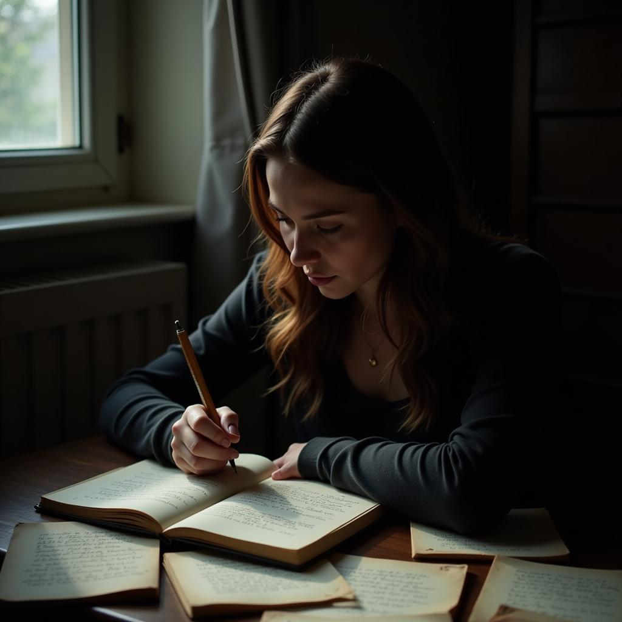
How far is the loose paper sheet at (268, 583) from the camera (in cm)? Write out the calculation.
Edges: (169, 578), (344, 579)
Actual size ≈ 19.6 cm
Size in the image = √((344 − 169)² + (579 − 578)²) = 175 px
Focal length ≈ 830 px
Depth = focal length × actual size / size in the image = 830 × 19.6 / 175 = 93.0 cm
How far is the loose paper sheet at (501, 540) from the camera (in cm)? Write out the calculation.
Edges: (410, 533), (559, 533)
Actual size ≈ 18.8 cm
Size in the image = 559 − 410 = 149 px
Depth = focal length × actual size / size in the image = 830 × 18.8 / 149 = 104.7 cm
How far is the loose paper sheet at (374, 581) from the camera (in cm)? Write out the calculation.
Edges: (303, 611), (453, 610)
Actual size ≈ 16.6 cm
Size in the image = √((453 − 303)² + (611 − 610)²) = 150 px
Depth = focal length × actual size / size in the image = 830 × 16.6 / 150 = 91.9 cm
